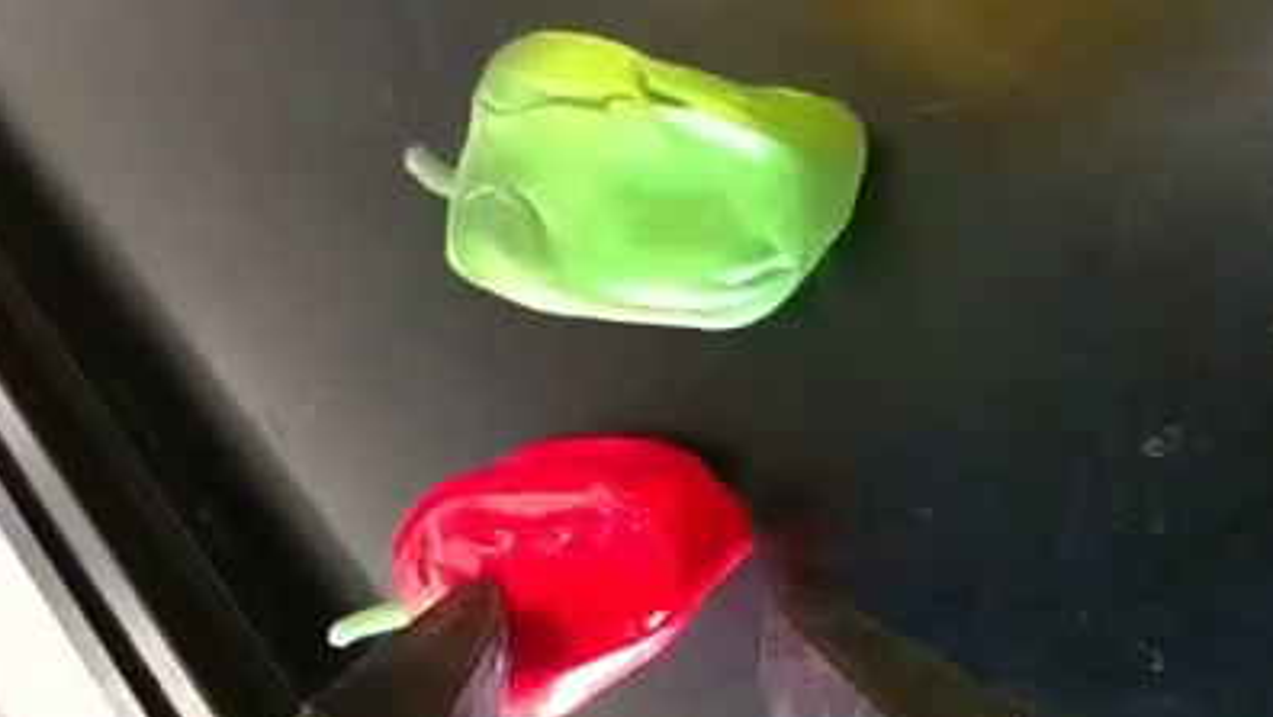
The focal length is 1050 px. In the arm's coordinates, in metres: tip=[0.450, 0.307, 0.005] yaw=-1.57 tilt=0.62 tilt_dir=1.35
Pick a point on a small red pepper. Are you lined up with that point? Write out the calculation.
Small red pepper: at (577, 548)
Going straight down, the gripper lands at: (649, 633)
Error right in the picture ≈ -0.003 m
Error up in the picture ≈ 0.012 m
Picture right, in the arm's axes = (cos(yaw), sin(yaw)) = (cos(-1.57), sin(-1.57)) = (0.001, -1.000)
Picture up, in the arm's axes = (-sin(yaw), cos(yaw)) = (1.000, 0.001)
Move = error right × picture right + error up × picture up = -0.003 × (0.001, -1.000) + 0.012 × (1.000, 0.001) = (0.012, 0.003) m
Target = tip + move = (0.450, 0.307) + (0.012, 0.003) = (0.462, 0.310) m
Distance to move = √(0.012² + 0.003²) = 0.012 m
Lined up (within 0.02 m)? 0.012 < 0.02, so yes
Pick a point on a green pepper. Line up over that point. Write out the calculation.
Green pepper: at (650, 175)
Going straight down, the gripper lands at: (649, 633)
Error right in the picture ≈ 0.007 m
Error up in the picture ≈ 0.046 m
Picture right, in the arm's axes = (cos(yaw), sin(yaw)) = (cos(-1.57), sin(-1.57)) = (0.001, -1.000)
Picture up, in the arm's axes = (-sin(yaw), cos(yaw)) = (1.000, 0.001)
Move = error right × picture right + error up × picture up = 0.007 × (0.001, -1.000) + 0.046 × (1.000, 0.001) = (0.046, -0.007) m
Target = tip + move = (0.450, 0.307) + (0.046, -0.007) = (0.496, 0.300) m
Distance to move = √(0.046² + (-0.007)²) = 0.047 m
Lined up already (within 0.02 m)? 0.047 ≥ 0.02, so no
